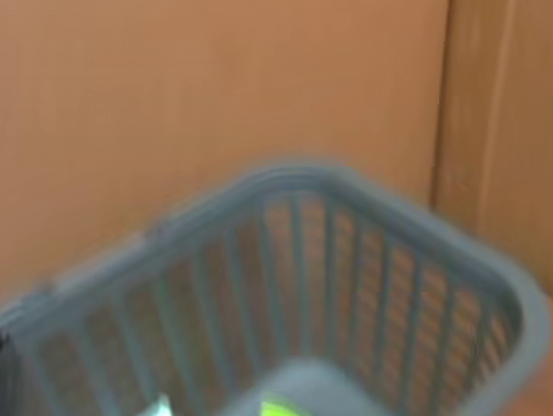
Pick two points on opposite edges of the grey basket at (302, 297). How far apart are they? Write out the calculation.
Physical span ~ 37.4 cm
Edge pixels: (12, 329), (552, 329)
Span in the image = 552 - 12 = 540 px
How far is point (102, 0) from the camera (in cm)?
47.0
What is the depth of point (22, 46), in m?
0.440
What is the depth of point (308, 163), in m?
0.587
